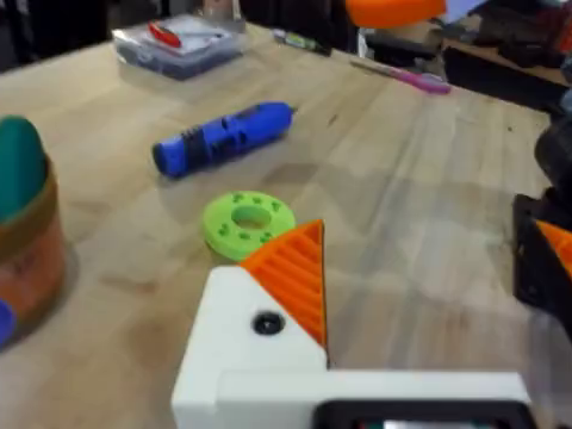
the blue screwdriver, width
Answer: The width across the blue screwdriver works out to 4.9cm.
What is the distance between the camera and the blue screwdriver?
Answer: The distance from the camera to the blue screwdriver comes out to 50.3cm.
